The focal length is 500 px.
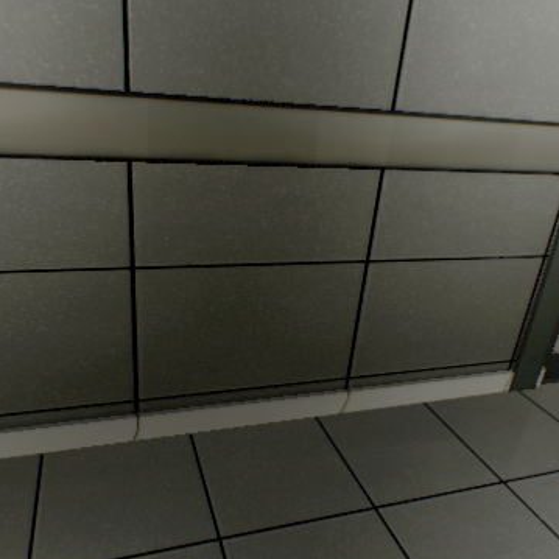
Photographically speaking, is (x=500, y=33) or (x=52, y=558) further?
(x=500, y=33)

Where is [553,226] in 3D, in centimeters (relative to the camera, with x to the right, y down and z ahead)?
(109, -21, 203)

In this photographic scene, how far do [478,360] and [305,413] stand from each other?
0.81m

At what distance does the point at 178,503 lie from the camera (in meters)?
1.49

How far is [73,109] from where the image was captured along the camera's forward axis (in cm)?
127

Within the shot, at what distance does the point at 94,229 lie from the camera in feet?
4.73

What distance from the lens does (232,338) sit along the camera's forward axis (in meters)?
1.73

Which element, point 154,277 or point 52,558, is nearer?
point 52,558

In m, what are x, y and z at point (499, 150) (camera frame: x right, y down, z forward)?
(0.75, -0.44, 1.76)

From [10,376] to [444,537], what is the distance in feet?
4.64

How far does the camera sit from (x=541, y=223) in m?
2.01

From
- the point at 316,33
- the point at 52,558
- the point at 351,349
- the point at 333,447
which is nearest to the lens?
the point at 52,558

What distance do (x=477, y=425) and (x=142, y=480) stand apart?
4.32 ft

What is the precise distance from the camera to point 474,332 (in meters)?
2.11

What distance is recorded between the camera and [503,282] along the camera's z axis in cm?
206

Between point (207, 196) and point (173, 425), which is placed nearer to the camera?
point (207, 196)

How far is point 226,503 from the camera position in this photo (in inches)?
59.4

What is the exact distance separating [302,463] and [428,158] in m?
1.11

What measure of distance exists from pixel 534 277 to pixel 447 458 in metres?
0.84

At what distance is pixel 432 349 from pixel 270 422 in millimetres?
733

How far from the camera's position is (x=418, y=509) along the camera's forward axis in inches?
61.7

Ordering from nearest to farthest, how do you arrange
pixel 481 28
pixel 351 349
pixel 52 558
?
pixel 52 558 → pixel 481 28 → pixel 351 349

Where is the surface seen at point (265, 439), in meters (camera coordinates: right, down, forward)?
(-0.05, 0.59, 1.81)
